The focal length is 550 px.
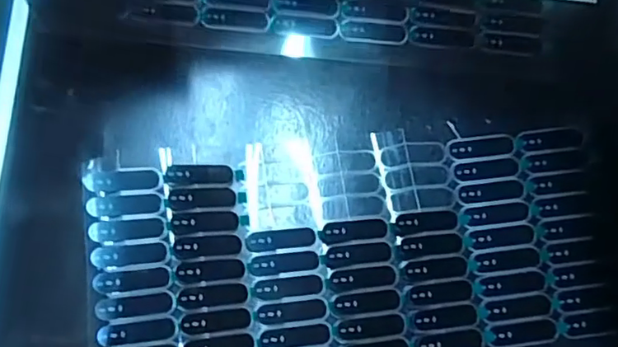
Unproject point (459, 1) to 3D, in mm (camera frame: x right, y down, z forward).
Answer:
(90, -104, 355)

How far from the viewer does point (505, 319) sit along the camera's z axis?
30.3 centimetres

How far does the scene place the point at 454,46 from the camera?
34.8cm

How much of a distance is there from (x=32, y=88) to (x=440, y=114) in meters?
0.235

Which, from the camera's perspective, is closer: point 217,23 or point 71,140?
point 71,140

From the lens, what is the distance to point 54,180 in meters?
0.298

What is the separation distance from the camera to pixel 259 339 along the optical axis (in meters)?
0.281

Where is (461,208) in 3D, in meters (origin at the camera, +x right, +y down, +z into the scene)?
(0.085, 0.020, 0.319)

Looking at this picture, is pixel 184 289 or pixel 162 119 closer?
pixel 184 289

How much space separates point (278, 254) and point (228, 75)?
0.359 ft

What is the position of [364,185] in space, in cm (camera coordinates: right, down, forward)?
(3.0, 0.8, 31.6)

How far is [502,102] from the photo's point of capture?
0.342m

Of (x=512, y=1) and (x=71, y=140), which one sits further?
(x=512, y=1)

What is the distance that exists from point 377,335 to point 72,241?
0.175 metres

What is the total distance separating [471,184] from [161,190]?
0.571 feet

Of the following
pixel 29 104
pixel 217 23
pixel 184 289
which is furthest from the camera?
pixel 217 23

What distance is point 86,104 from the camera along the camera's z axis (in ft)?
1.019

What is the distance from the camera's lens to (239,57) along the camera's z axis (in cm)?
33.1

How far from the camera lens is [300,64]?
334 mm

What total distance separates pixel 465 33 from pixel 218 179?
0.573 feet

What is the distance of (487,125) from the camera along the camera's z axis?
0.335 meters

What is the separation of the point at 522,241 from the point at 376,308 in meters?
0.092

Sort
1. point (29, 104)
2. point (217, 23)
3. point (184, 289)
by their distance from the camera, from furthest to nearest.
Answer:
point (217, 23)
point (29, 104)
point (184, 289)
